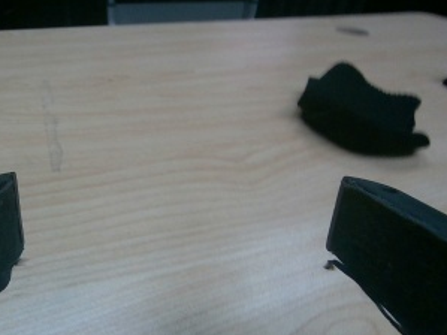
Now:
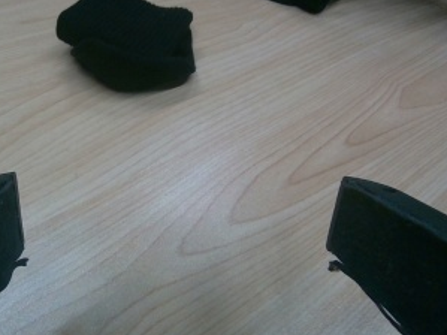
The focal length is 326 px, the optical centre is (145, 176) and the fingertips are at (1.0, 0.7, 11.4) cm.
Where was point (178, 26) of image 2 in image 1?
[409, 109]
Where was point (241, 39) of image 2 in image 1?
out of view
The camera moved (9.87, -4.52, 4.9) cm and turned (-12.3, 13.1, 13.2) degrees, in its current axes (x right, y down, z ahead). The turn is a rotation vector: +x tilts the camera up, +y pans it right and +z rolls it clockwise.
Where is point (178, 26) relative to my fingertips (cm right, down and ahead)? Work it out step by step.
Match in image 1: (409, 109)
Lens distortion: small
Corrected for the turn = (409, 109) rotated by (12.3, -13.1, -13.2) degrees = (292, -2)
Shift in x = 292 - 178 = 114 px
Pixels from centre = 292 - 145 = 147 px
Depth = (focal length * move right - pixels from centre * move ahead) / shift = (326 * 9.87 - 147 * 4.9) / 114 = (3217.62 - 720.3) / 114 = 2497.32 / 114 = 21.9 cm
Right of the camera = (x - centre x) * depth / focal length = (178 - 145) * 21.9 / 326 = 2.2 cm
Down from the camera = (y - centre y) * depth / focal length = (26 - 176) * 21.9 / 326 = -10.1 cm
Offset = (right, down, depth) - fingertips = (2.2, -10.1, 21.9) - (1.0, 0.7, 11.4) = (1.2, -10.8, 10.5) cm
Is that point where the fingertips would close? no
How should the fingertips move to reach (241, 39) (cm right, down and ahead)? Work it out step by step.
Match in image 1: out of view, so can't triangulate
Estimated depth ≈ 25.0 cm
Right of the camera = (x - centre x) * depth / focal length = (241 - 145) * 25.0 / 326 = 7.4 cm
Down from the camera = (y - centre y) * depth / focal length = (39 - 176) * 25.0 / 326 = -10.5 cm
Offset = (right, down, depth) - fingertips = (7.4, -10.5, 25.0) - (1.0, 0.7, 11.4) = (6.4, -11.2, 13.6) cm
Is that point where the fingertips would close? no
